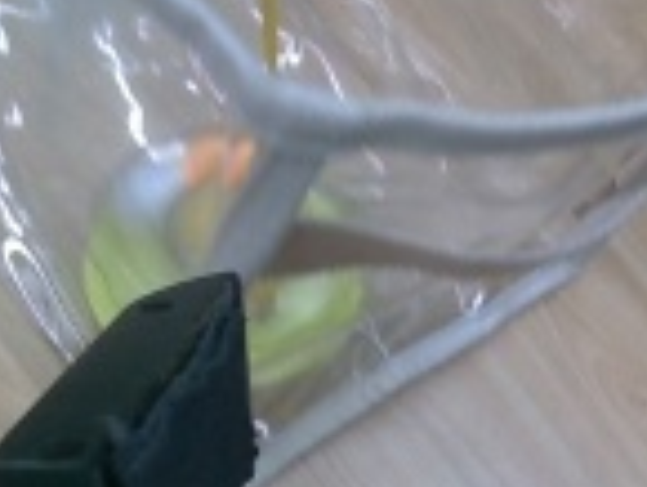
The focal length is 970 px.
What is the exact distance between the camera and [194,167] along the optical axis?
14.73 inches

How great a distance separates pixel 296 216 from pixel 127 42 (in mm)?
252

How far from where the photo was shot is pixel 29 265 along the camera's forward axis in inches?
13.63

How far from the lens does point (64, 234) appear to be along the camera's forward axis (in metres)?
0.35

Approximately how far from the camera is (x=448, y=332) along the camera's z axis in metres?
0.36

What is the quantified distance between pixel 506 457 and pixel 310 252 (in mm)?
204

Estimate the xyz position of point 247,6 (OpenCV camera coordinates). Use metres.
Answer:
(-0.029, -0.098, 0.416)

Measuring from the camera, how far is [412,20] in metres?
0.43

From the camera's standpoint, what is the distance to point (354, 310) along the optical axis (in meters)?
0.32

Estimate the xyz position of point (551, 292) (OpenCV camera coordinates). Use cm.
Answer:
(9.4, 2.0, 38.7)

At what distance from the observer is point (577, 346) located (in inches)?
15.02

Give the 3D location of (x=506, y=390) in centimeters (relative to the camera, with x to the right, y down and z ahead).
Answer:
(7.1, 5.7, 36.6)

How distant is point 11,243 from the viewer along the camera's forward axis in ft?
1.14

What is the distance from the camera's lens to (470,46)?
43.7 centimetres

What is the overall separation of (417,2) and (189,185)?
0.15 metres

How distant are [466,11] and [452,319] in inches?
6.25
